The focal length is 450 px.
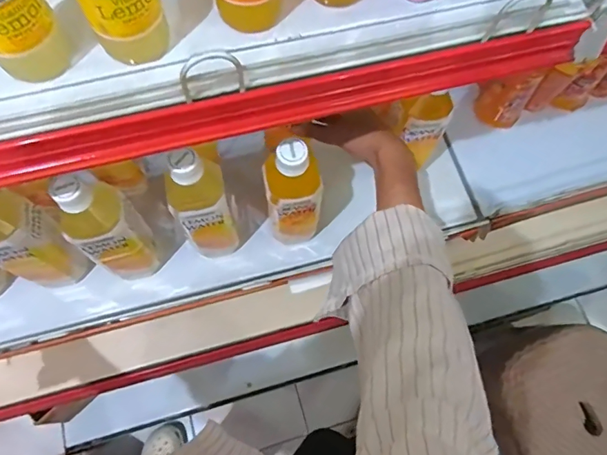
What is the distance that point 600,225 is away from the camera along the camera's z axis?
0.936m

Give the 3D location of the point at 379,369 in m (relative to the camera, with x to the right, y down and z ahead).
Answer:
(0.052, 0.096, 0.303)

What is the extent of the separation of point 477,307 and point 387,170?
0.920 meters

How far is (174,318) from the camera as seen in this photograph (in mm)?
863

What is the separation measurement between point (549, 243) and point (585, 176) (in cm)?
33.9

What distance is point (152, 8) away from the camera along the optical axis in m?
0.300

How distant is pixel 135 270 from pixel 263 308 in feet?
1.209

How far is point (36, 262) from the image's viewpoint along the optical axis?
1.572ft

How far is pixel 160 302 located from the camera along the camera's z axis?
57.5cm

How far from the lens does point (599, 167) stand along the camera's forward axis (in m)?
0.644

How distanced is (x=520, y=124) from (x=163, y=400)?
0.995 metres

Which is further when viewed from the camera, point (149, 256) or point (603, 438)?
point (603, 438)

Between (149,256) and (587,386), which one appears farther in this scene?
(587,386)

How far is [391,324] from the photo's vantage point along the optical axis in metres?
0.325

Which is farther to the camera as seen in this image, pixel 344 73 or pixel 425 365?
pixel 344 73

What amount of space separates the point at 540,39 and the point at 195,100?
11.09 inches

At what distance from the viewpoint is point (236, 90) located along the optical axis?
1.086 ft

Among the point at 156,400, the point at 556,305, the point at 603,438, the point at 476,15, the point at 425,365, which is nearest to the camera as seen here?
the point at 425,365

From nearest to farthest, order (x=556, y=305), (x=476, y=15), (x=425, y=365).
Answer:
(x=425, y=365)
(x=476, y=15)
(x=556, y=305)

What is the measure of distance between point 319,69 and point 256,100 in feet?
0.180

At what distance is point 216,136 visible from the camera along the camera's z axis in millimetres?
353

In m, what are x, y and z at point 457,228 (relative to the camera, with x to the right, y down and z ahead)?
(0.204, 0.001, 0.592)

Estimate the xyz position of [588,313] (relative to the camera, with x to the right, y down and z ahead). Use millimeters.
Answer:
(805, 243, 1267)
